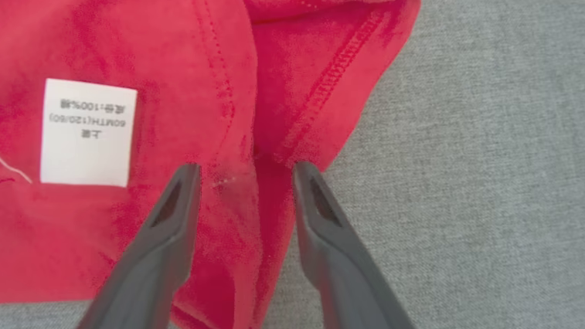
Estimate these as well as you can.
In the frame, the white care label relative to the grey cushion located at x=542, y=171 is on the left.
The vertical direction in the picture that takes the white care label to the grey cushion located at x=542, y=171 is down.
